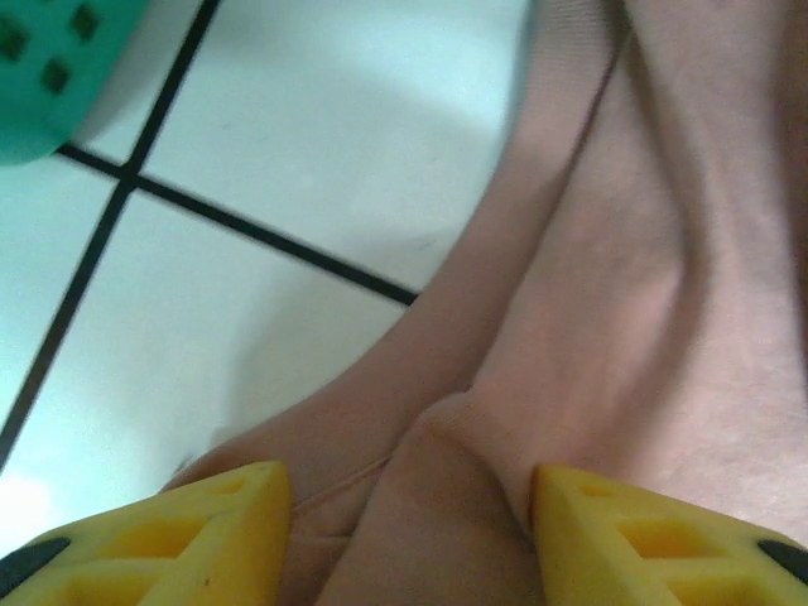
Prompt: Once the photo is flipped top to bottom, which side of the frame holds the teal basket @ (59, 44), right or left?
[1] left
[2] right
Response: 1

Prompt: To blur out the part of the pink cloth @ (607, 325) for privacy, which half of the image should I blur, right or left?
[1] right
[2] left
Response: 1

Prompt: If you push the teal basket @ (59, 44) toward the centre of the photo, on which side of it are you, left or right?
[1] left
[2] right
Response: 1

